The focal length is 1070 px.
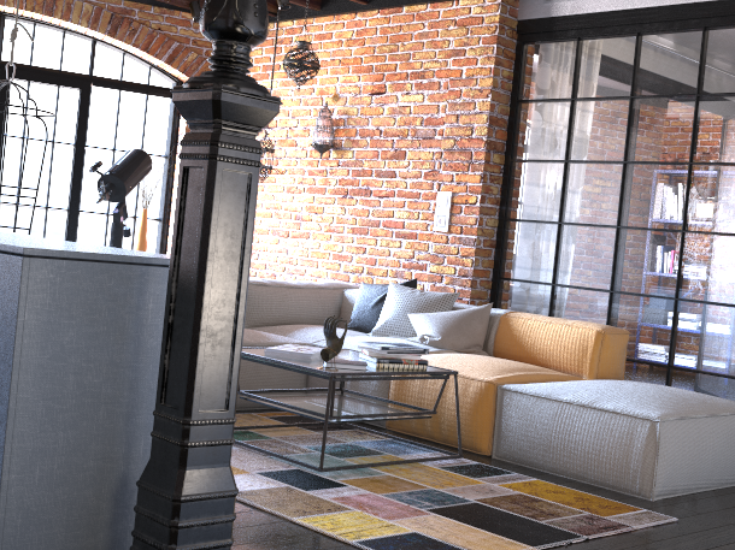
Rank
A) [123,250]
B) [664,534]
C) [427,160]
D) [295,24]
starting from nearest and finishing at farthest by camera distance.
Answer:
[123,250] → [664,534] → [427,160] → [295,24]

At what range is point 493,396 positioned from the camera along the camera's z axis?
5.00 metres

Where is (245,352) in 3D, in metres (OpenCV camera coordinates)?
(-0.54, 0.34, 4.77)

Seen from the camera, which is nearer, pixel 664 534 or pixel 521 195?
pixel 664 534

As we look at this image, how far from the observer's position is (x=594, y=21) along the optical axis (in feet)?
20.6

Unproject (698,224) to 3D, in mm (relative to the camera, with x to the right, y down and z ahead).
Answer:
(1798, -275, 5718)

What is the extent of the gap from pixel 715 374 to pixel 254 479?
274cm

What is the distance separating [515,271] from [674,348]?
122 cm

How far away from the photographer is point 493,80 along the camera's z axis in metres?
6.60

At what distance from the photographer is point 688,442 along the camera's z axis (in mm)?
4492

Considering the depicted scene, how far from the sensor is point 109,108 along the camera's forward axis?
45.0 metres

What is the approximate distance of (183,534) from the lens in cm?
257

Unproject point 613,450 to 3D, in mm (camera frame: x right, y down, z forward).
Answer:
(1043, 745, 4476)

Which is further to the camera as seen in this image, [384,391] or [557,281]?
[557,281]

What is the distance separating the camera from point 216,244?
2589 mm

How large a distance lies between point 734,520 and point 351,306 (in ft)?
10.7

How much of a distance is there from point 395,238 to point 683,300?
212 centimetres

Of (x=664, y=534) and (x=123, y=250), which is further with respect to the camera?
(x=664, y=534)

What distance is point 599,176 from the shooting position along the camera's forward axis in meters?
6.21

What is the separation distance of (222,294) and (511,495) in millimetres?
2004

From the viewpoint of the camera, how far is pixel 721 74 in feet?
18.6

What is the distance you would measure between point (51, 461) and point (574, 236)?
4200 millimetres

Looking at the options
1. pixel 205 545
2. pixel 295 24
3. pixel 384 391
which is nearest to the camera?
pixel 205 545
